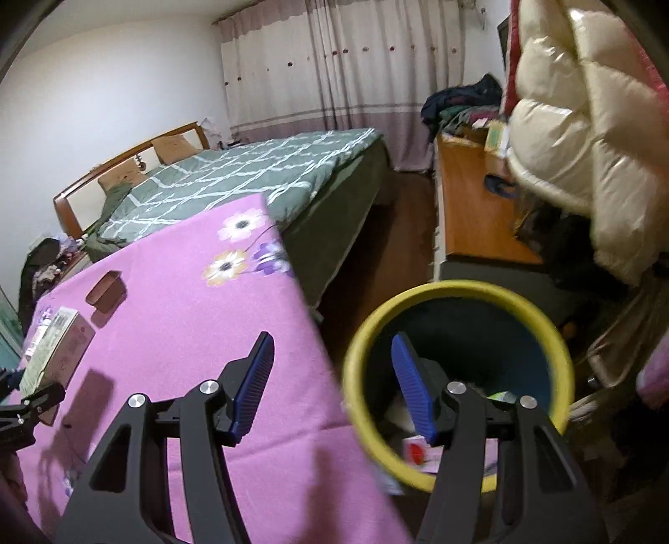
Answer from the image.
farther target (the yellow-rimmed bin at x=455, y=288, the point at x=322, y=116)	the point at x=322, y=116
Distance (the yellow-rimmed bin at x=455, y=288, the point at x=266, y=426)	0.246 meters
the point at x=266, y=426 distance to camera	0.145 meters
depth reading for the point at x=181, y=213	1.032 meters
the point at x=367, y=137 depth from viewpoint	1.650 meters
